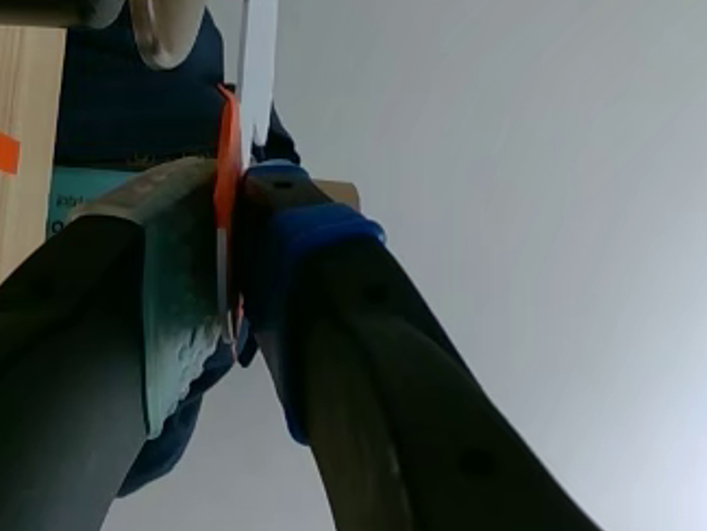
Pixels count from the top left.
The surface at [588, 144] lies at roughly 1138 mm from the camera.
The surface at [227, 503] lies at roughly 1736 mm from the camera.
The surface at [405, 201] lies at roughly 1210 mm from the camera.
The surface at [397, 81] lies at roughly 1090 mm from the camera.
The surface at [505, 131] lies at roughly 1131 mm from the camera.
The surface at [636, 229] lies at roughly 1222 mm from the camera.
